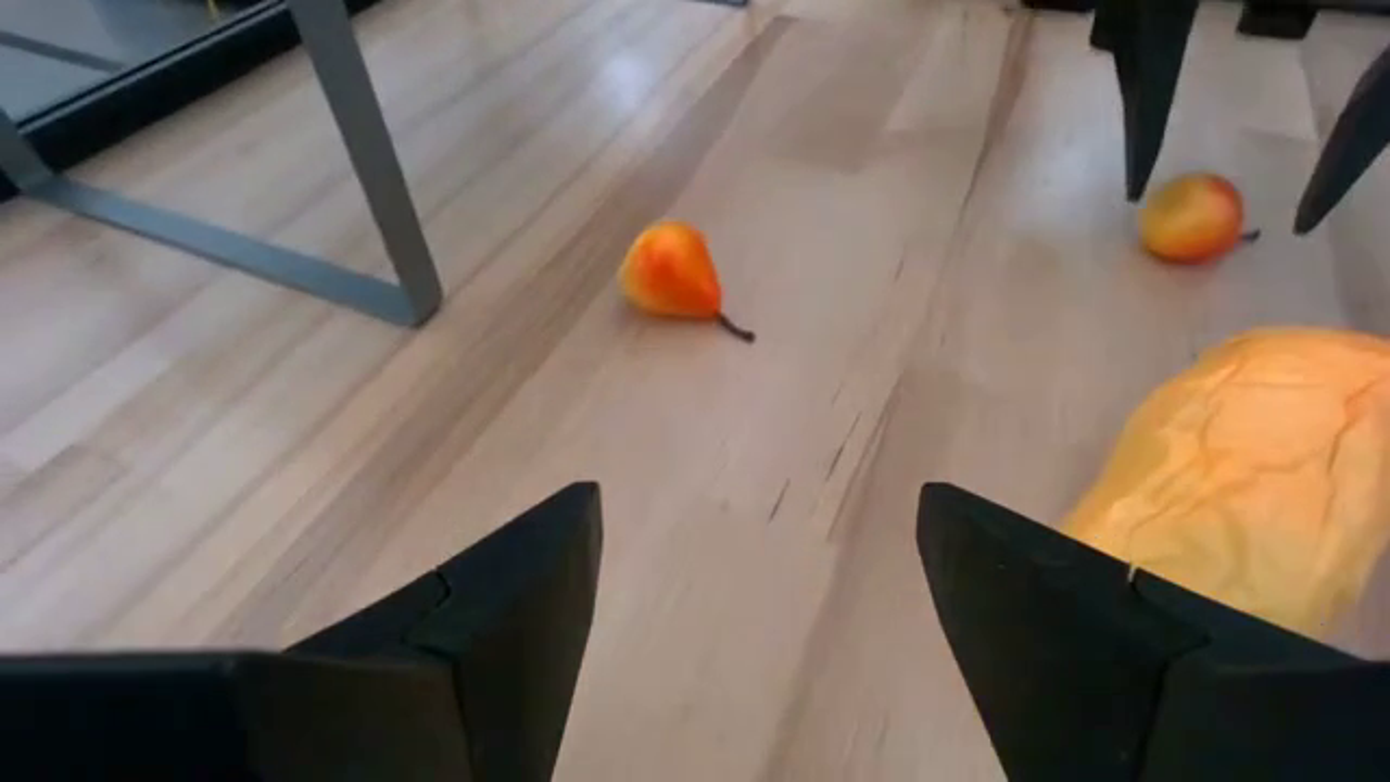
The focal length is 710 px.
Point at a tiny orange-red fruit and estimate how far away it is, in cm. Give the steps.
Pixel: (1195, 209)
Opposite edges: (1172, 180), (1212, 260)
Span in pixels = sqrt((1212 - 1172)^2 + (260 - 180)^2) = 89 px
Real span: about 3.3 cm
Depth = focal length * real span / span in pixels = 710 * 3.3 / 89 = 26.3 cm
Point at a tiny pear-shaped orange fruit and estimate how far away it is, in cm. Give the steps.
Pixel: (667, 279)
Opposite edges: (683, 316), (705, 241)
Span in pixels = sqrt((705 - 683)^2 + (316 - 241)^2) = 78 px
Real span: about 2.6 cm
Depth = focal length * real span / span in pixels = 710 * 2.6 / 78 = 23.7 cm
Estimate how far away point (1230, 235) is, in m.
0.25
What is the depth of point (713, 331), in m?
0.24
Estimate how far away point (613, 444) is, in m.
0.21
